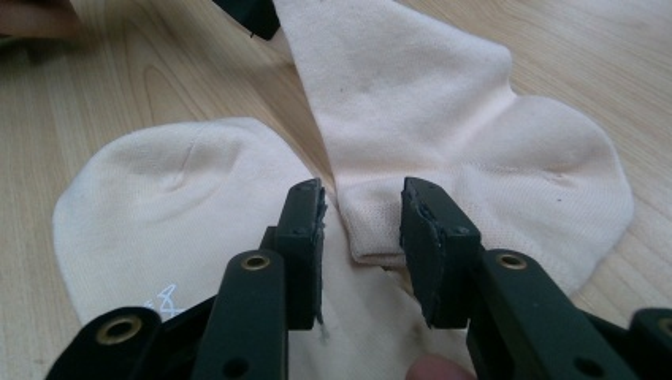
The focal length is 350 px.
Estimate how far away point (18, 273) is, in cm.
11.3
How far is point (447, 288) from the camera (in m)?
0.071
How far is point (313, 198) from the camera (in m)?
0.085
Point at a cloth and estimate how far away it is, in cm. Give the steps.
Pixel: (423, 116)
Edge pixels: (318, 123), (621, 167)
Size in the image = sqrt((621 - 318)**2 + (167 - 123)**2) = 306 px
Actual size ~ 8.9 cm
Depth = focal length * actual size / size in the image = 350 * 8.9 / 306 = 10.2 cm
